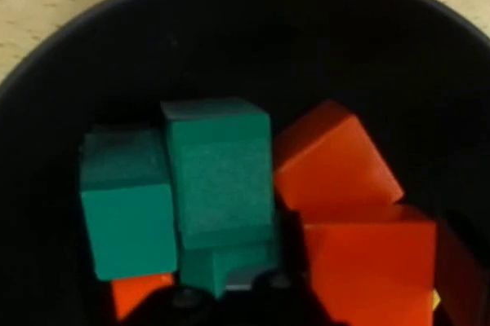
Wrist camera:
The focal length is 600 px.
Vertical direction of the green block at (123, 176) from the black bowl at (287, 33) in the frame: down
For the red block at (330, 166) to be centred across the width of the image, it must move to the left.
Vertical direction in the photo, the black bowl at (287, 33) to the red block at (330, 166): down.
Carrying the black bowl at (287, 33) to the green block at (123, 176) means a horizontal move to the left in the frame.
